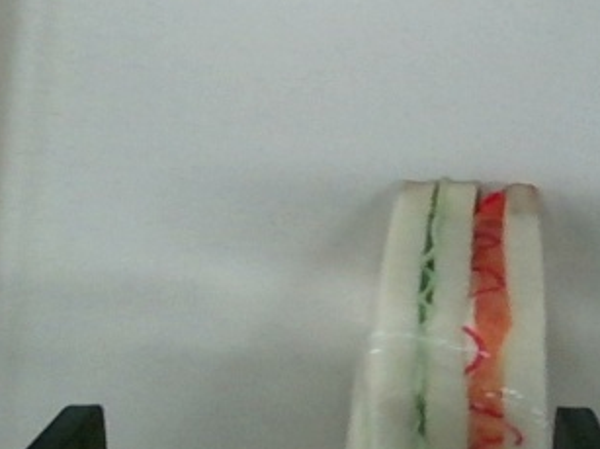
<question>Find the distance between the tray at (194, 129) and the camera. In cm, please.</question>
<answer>26.8</answer>
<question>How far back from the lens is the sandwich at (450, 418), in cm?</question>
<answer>18.9</answer>
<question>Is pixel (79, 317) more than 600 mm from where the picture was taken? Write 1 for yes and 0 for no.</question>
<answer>0</answer>
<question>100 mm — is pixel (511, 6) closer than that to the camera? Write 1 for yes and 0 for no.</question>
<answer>0</answer>
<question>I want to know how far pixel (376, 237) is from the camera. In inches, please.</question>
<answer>10.5</answer>
